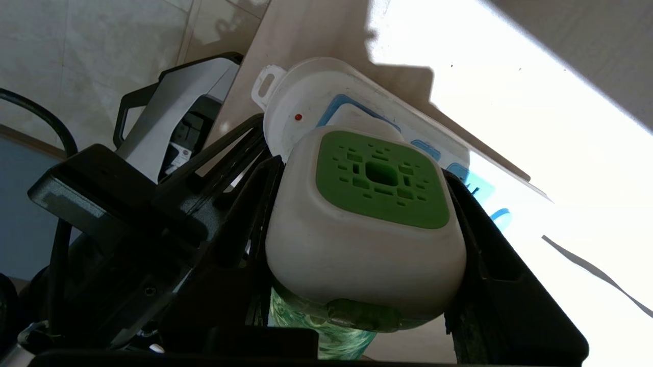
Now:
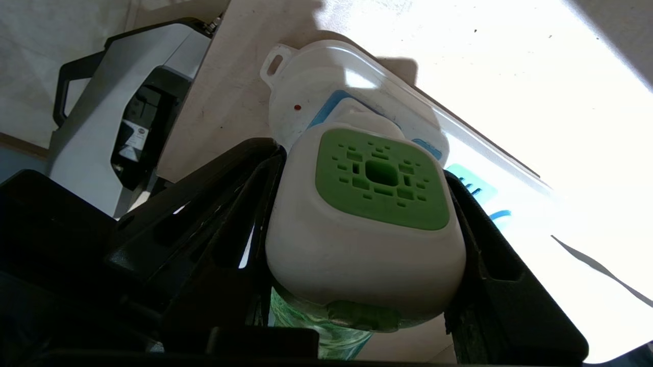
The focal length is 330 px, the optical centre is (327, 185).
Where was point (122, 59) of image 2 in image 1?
[172, 89]
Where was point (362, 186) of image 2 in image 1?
on the gripper
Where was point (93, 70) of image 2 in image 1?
[148, 99]
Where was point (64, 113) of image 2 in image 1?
[122, 137]
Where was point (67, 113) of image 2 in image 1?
[124, 136]
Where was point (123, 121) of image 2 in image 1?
[170, 143]
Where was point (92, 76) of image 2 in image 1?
[147, 104]
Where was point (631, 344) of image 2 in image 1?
out of view
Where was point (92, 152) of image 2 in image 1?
[143, 171]
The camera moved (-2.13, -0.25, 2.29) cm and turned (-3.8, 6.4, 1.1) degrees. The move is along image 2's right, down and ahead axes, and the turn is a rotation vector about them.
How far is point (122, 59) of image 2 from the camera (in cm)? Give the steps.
Same point in image 1: (172, 89)
Lens distortion: small
Corrected for the turn = (172, 89) rotated by (3.8, -6.4, -1.1) degrees = (118, 61)
Parallax in x = 118 - 122 = -4 px, too small to triangulate
Depth ≈ 63.5 cm
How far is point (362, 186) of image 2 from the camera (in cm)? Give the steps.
Same point in image 1: it moves with the camera, so can't triangulate
Depth ≈ 8.7 cm
